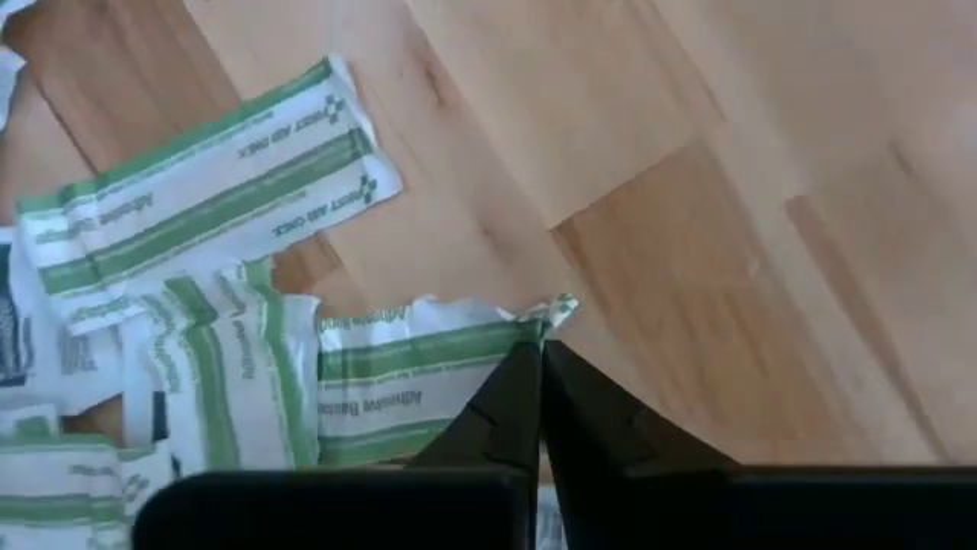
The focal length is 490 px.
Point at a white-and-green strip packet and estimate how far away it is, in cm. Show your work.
Location: (280, 168)
Edge pixels: (177, 137), (235, 263)
Span in the image = sqrt((235 - 177)^2 + (263 - 137)^2) = 139 px
True span: about 3.2 cm
Depth = focal length * true span / span in the image = 490 * 3.2 / 139 = 11.3 cm
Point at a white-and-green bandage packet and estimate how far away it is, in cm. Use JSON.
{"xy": [232, 349], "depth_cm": 11.3}
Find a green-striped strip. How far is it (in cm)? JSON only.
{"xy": [107, 265], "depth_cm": 11.5}
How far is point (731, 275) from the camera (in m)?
0.103
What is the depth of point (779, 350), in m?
0.103
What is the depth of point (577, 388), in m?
0.079
